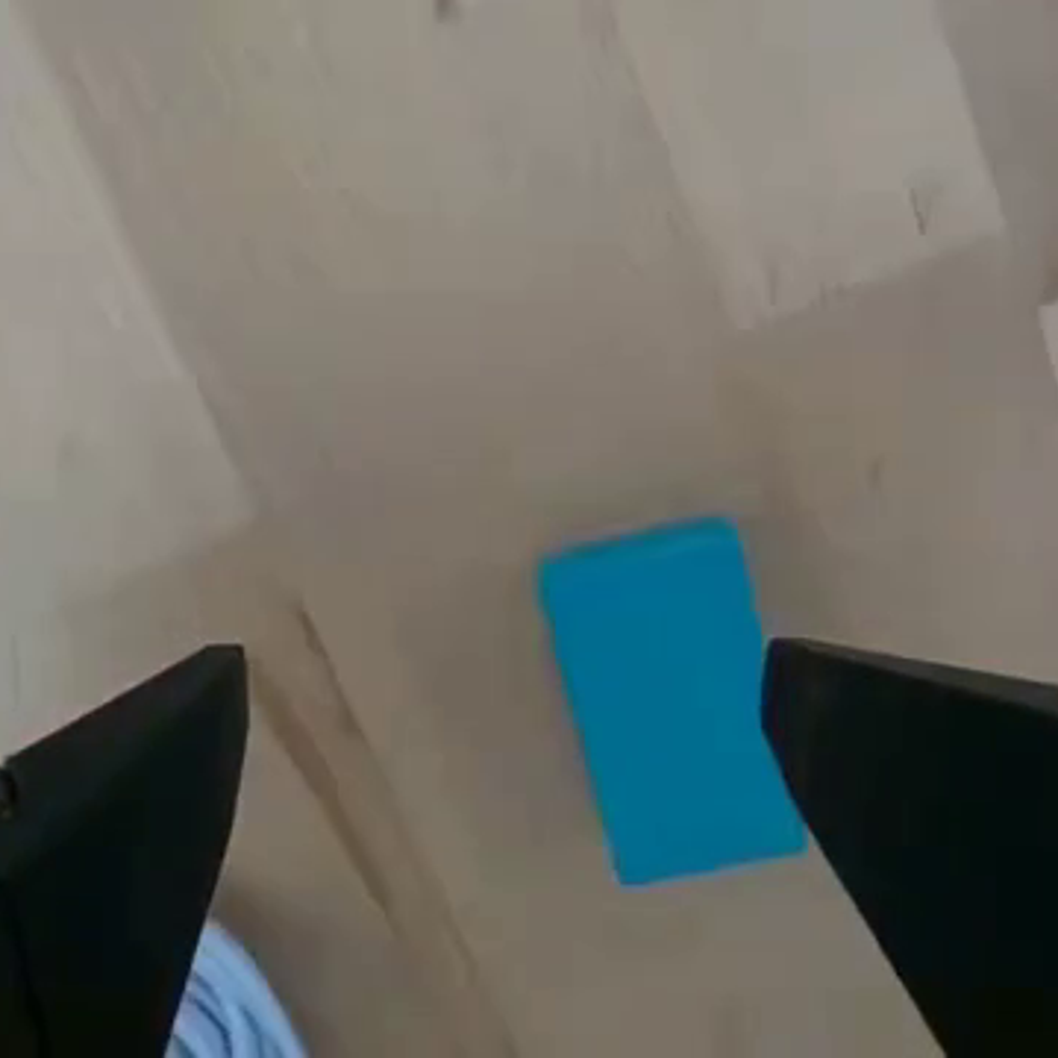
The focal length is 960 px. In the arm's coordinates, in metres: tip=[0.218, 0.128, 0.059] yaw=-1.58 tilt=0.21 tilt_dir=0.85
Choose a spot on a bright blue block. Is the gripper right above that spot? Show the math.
Bright blue block: pixel (656, 633)
Where the gripper would land: (547, 551)
Error right in the image ≈ 0.019 m
Error up in the image ≈ -0.012 m
Image right, in the arm's axes = (cos(yaw), sin(yaw)) = (cos(-1.58), sin(-1.58)) = (-0.009, -1.000)
Image up, in the arm's axes = (-sin(yaw), cos(yaw)) = (1.000, -0.009)
Move = error right * image right + error up * image up = 0.019 * (-0.009, -1.000) + (-0.012) * (1.000, -0.009) = (-0.012, -0.019) m
Goal = tip + move = (0.218, 0.128) + (-0.012, -0.019) = (0.206, 0.109) m
Distance to move = sqrt((-0.012)^2 + (-0.019)^2) = 0.022 m
Lined up (within 0.02 m)? 0.022 >= 0.02, so no
